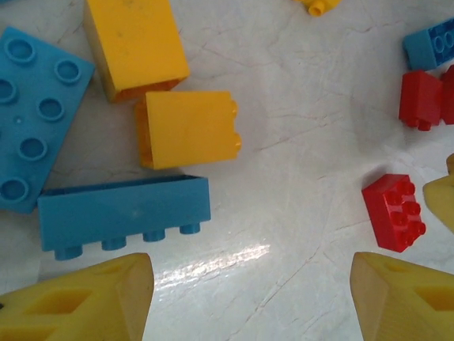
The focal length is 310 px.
Input: Rebuilding this photo as paper cutout layers, should the red brick @ <395, 210> be placed behind the long blue brick @ <123, 215>?
Output: yes
Input: If a gripper meant to grasp the rightmost of the red brick @ <395, 210> or the long blue brick @ <123, 215> in the image slipped onto the other one, which did it end up grasping?
Output: the long blue brick
Input: If I crop a thin strip at a time from the right side, which of the red brick @ <395, 210> or the long blue brick @ <123, 215> stays in the picture longer?
Output: the long blue brick
